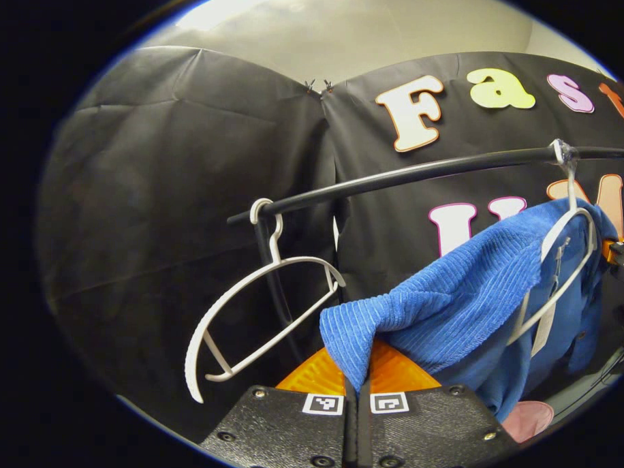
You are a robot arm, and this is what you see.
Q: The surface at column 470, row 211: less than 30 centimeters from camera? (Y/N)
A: N
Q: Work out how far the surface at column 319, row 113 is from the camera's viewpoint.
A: Around 81.6 centimeters
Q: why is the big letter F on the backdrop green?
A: It isn't green; the F is white with an orange edge.
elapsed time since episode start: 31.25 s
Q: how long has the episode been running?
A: It has been running for 31.25 s.
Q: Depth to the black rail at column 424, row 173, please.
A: Around 17.6 centimeters
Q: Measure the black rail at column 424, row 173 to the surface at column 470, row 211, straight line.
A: Around 52.6 centimeters
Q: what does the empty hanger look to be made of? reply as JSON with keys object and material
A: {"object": "empty hanger", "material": "plastic"}
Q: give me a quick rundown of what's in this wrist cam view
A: The gripper is at the bottom of a fisheye view, with its orange fingertips at a piece of blue ribbed clothing. The clothing is on a white hanger on a black rail, and an empty white hanger hangs further left. Behind it all is a black backdrop with colourful cutout letters.
